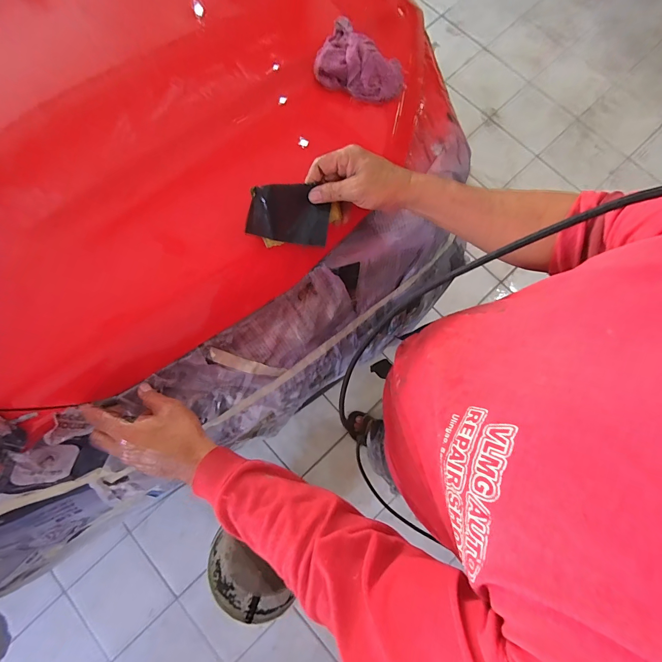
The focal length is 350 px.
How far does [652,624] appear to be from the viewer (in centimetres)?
13.2

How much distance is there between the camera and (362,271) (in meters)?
0.554

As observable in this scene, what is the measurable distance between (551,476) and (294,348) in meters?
0.408

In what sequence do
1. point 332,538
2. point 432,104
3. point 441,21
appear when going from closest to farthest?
point 332,538 → point 432,104 → point 441,21

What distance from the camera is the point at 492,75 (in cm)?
171.0

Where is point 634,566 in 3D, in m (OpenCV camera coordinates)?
(0.126, 0.098, 0.144)

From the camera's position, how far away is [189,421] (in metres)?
0.413

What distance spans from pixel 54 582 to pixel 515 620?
1.751m

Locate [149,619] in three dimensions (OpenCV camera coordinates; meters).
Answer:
(-0.652, 1.036, 1.241)

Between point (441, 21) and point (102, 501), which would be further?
point (441, 21)

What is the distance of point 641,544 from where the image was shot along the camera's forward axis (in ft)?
0.477

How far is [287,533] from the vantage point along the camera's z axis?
0.344m

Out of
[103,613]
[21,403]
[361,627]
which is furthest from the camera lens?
[103,613]

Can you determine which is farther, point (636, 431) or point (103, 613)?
point (103, 613)

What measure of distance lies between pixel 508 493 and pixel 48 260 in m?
0.569

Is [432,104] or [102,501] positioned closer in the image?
[102,501]

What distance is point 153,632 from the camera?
1.230m

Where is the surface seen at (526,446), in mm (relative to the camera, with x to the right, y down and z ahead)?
(118, 70, 208)

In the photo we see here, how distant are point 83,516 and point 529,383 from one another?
0.660m

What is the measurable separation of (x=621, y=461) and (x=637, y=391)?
3.8 cm

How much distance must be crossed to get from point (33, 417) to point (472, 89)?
82.88 inches

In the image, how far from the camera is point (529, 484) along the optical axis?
0.196 metres

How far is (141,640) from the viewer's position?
1.225 m
